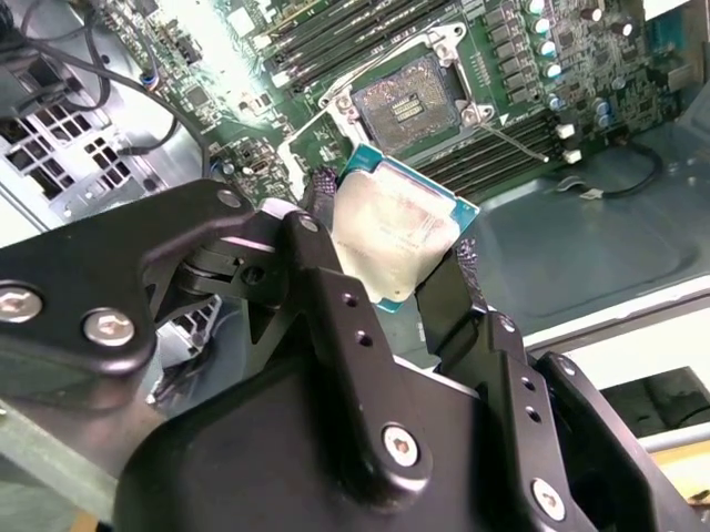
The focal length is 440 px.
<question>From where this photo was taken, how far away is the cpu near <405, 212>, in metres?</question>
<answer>0.139 metres</answer>
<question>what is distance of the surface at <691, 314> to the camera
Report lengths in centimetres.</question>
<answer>19.8 centimetres</answer>
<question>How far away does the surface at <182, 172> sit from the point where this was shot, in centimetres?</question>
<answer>34.2 centimetres</answer>
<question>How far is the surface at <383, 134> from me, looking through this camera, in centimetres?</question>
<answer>30.3 centimetres</answer>
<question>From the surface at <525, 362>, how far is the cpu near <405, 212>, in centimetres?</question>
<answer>5.8 centimetres</answer>
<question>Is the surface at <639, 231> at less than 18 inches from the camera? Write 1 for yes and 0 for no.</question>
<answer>1</answer>
